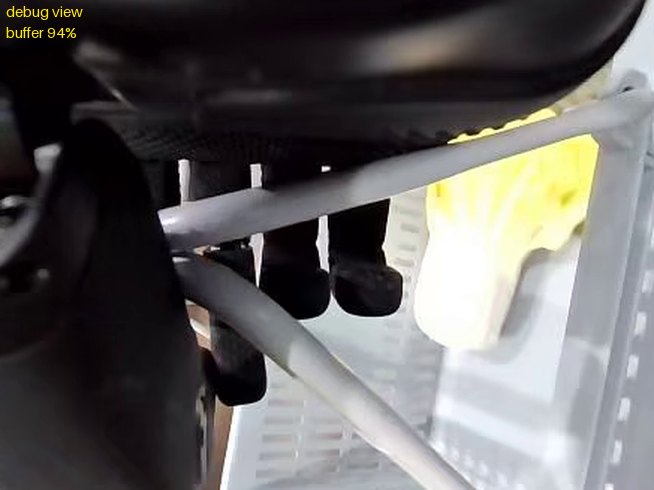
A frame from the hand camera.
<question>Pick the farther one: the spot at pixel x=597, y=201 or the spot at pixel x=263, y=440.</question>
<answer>spot at pixel x=263, y=440</answer>
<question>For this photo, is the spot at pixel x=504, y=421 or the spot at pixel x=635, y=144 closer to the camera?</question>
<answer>spot at pixel x=635, y=144</answer>
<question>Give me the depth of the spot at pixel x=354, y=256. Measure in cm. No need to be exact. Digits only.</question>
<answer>13</answer>
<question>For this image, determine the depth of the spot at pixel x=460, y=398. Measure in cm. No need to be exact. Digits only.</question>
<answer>38</answer>
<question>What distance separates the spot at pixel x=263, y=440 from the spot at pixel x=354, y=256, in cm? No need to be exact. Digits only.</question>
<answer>23</answer>
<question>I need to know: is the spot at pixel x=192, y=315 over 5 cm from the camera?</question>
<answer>Yep</answer>
